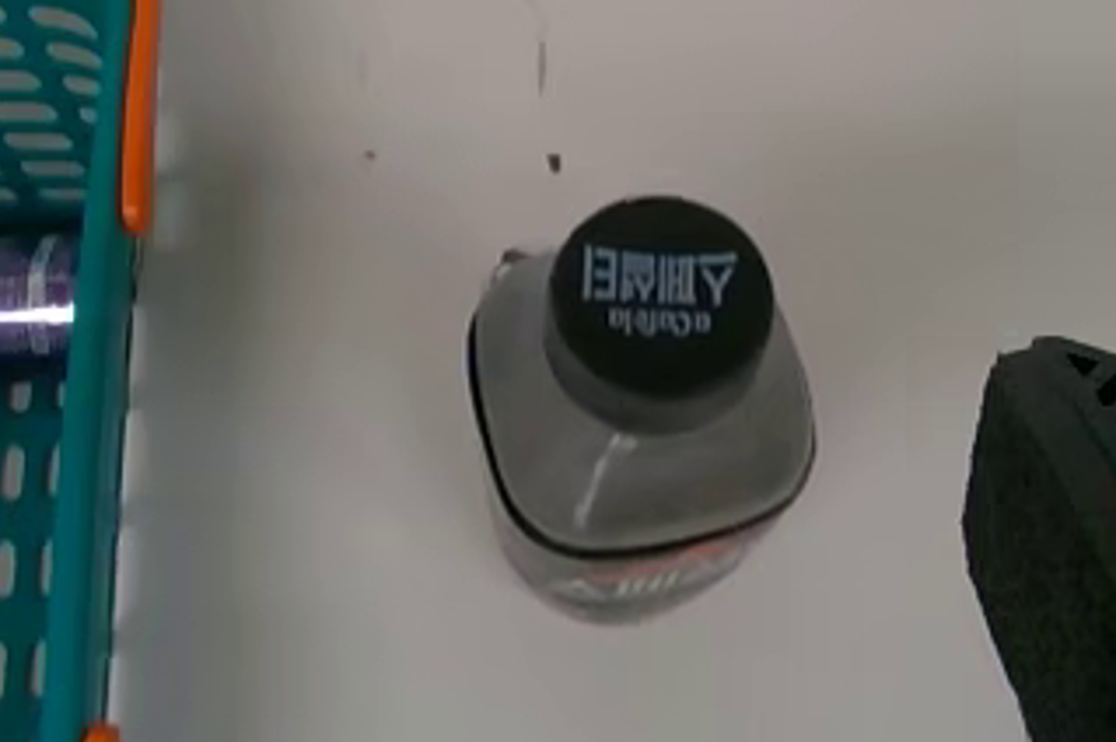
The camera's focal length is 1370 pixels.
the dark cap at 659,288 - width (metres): 0.037
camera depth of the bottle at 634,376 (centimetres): 22.6
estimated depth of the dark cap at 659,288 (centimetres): 23.2
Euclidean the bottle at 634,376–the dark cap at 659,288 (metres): 0.016
